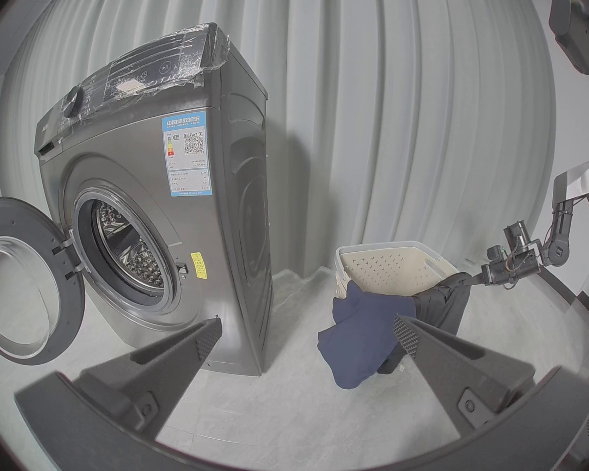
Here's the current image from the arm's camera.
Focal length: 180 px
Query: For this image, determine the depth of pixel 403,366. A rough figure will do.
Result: 51 centimetres.
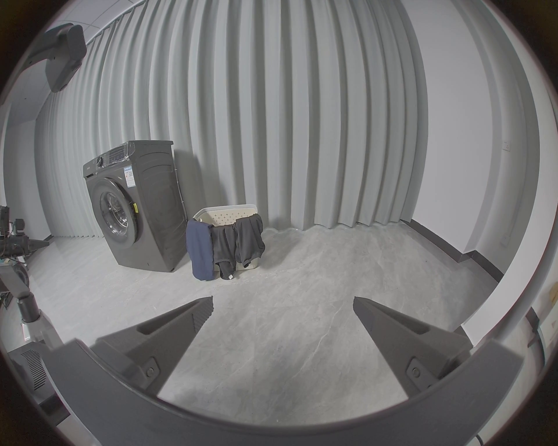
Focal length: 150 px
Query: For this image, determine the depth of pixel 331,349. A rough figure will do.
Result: 48 centimetres.
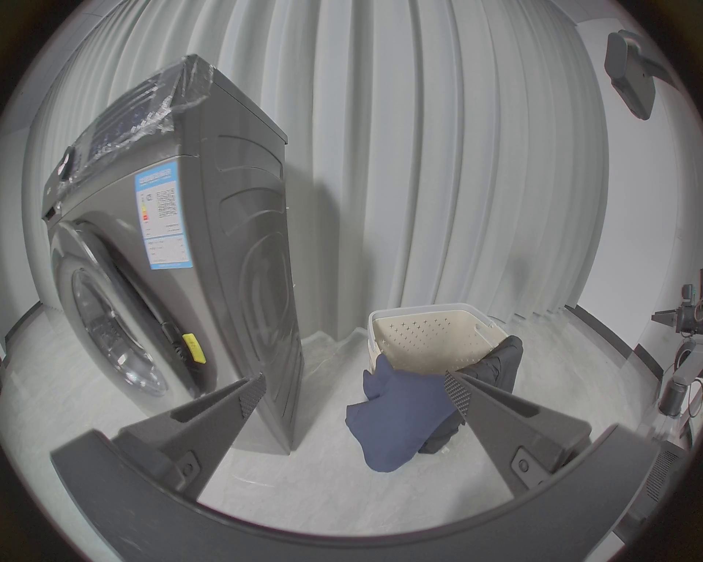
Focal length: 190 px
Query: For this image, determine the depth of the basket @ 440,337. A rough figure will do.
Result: 63 centimetres.
